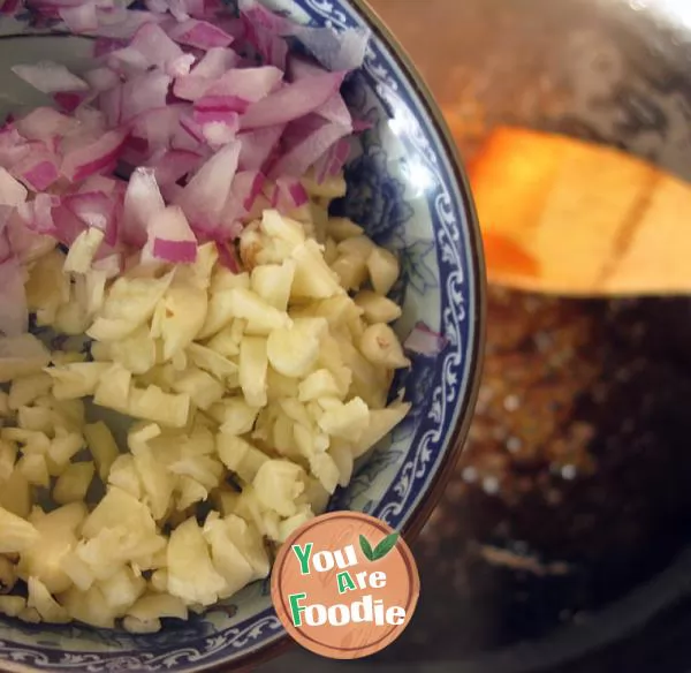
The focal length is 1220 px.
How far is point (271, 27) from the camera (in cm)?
22.4
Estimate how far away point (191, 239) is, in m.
0.21
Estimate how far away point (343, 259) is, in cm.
22.5
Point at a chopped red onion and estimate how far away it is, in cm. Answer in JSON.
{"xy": [293, 100], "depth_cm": 22.2}
